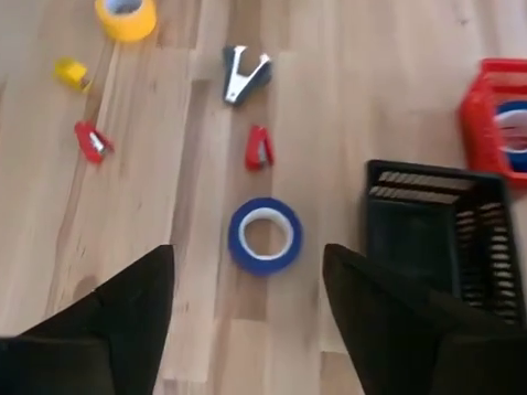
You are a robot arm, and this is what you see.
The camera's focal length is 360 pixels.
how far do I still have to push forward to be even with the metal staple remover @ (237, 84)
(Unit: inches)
Looking down the gripper's axis, the fingertips are behind the metal staple remover @ (237, 84) by 10.7 inches.
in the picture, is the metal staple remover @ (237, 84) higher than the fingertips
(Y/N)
Y.
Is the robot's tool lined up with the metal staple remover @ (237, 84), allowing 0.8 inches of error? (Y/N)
N
